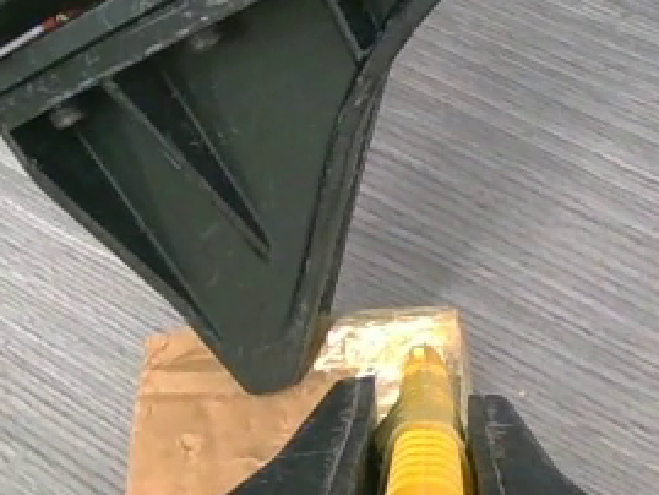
distance camera the point at (280, 248)
[1] 278 mm
[2] 185 mm
[3] 123 mm
Answer: [2] 185 mm
From where this photo was taken, how far away is the point at (20, 224)?
[1] 323 mm
[2] 473 mm
Answer: [1] 323 mm
The point at (395, 123) is further than the point at (292, 30) by how much?
[1] 150 mm
[2] 279 mm
Answer: [1] 150 mm
What's the length of the vector from the point at (280, 248) to the point at (478, 336)?
[1] 110 mm
[2] 200 mm
Answer: [1] 110 mm
The point at (143, 150) is less than 300 mm from camera, true?
[1] Yes
[2] No
Answer: [1] Yes
